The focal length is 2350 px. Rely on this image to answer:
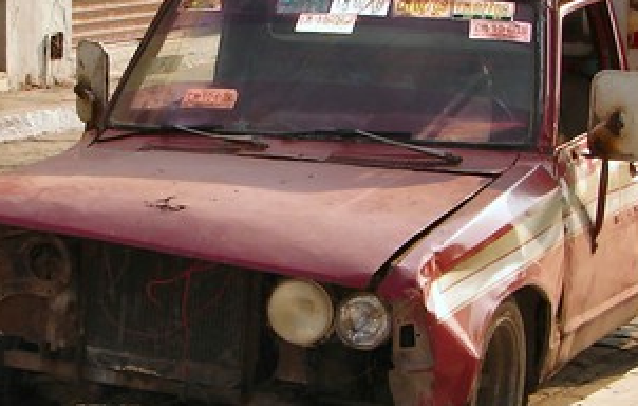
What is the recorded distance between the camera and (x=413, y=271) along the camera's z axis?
6.47 meters

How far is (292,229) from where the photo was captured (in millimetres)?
6644

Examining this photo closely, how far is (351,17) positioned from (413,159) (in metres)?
0.62

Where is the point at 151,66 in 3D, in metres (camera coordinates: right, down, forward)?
(-0.57, -0.46, 8.00)

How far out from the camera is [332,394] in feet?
22.3

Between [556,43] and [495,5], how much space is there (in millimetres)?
240

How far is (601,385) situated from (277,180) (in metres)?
2.20

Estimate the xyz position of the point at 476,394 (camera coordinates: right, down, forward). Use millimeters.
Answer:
(457, 556, 6899)

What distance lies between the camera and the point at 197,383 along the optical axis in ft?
22.3

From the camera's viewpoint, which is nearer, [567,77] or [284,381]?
[284,381]

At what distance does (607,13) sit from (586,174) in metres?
0.89

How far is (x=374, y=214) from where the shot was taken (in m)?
6.84

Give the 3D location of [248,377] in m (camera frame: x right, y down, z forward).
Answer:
(-0.20, 0.50, 6.74)

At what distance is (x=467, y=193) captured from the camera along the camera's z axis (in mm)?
7152

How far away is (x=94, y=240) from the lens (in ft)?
22.2

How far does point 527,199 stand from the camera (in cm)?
729

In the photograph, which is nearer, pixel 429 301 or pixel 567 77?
pixel 429 301

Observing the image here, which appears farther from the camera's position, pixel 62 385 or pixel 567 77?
pixel 567 77

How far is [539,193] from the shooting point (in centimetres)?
739

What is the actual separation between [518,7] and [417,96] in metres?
0.50

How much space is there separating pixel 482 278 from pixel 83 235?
117 centimetres
